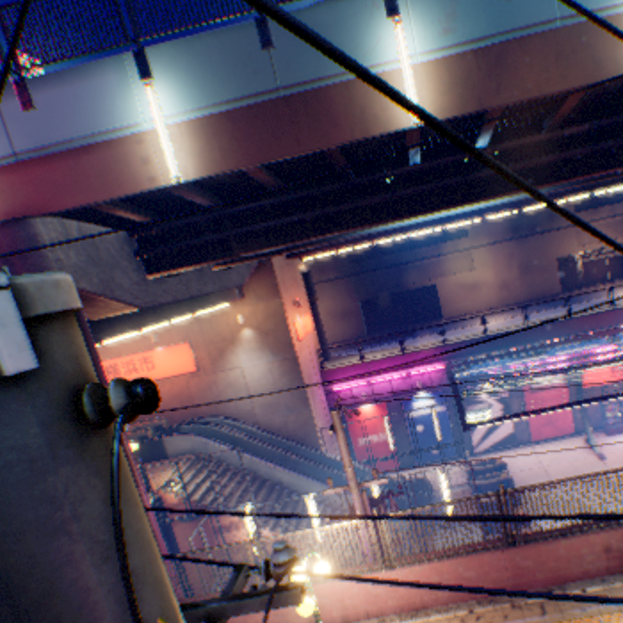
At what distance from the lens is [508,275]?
5145 centimetres

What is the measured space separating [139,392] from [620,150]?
52.0 ft

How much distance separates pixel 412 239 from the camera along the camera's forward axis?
53.7 metres

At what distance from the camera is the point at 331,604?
1090cm

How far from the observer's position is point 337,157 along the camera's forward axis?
43.5ft

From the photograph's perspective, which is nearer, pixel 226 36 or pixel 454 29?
pixel 454 29

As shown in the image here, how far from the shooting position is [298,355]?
98.6 feet

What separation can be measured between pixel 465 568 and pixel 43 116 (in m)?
12.5

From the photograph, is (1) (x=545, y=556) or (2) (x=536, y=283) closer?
(1) (x=545, y=556)

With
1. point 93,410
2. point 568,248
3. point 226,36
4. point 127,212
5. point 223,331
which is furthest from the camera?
point 568,248

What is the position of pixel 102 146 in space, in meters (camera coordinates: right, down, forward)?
(-4.12, -3.24, 13.13)

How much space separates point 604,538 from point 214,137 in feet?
36.7

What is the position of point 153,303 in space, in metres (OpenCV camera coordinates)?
(-4.18, -0.09, 16.81)

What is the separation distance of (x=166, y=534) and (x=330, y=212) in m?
15.0

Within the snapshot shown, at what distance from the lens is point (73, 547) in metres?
1.72

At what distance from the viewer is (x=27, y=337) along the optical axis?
5.43 ft

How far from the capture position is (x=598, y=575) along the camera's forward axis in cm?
989

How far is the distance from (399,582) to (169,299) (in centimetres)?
1526

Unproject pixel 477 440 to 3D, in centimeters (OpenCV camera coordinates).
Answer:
(1017, 786, 3282)

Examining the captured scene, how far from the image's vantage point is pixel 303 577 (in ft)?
29.8

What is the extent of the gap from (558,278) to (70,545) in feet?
179

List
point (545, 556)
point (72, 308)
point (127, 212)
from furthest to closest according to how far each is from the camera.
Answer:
1. point (127, 212)
2. point (545, 556)
3. point (72, 308)

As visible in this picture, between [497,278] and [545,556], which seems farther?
[497,278]
